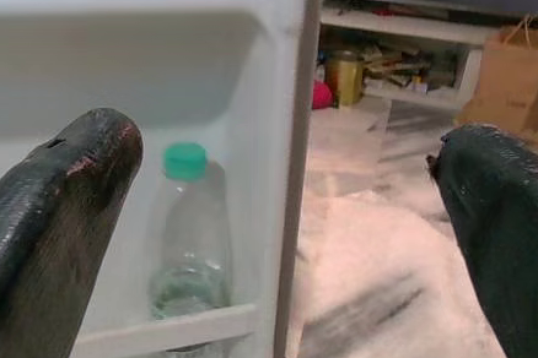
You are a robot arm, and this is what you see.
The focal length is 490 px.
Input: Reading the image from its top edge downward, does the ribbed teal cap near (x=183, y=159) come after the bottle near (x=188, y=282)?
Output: no
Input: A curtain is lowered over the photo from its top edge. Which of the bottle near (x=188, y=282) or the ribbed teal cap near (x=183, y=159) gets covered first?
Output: the ribbed teal cap
